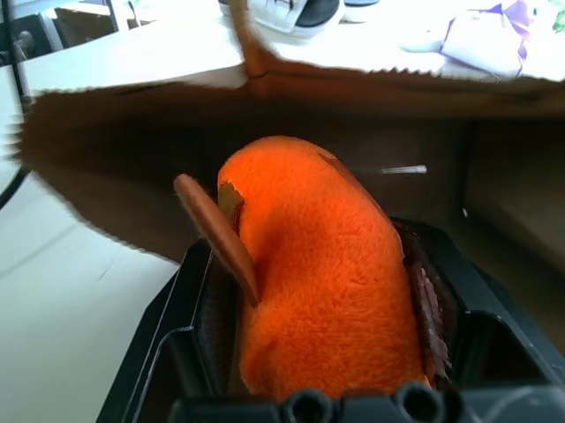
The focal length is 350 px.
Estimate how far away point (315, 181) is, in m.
0.077
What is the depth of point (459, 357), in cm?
6.0
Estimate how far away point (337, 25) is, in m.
0.511
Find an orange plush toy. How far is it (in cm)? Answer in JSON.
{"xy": [328, 322], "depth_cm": 6.2}
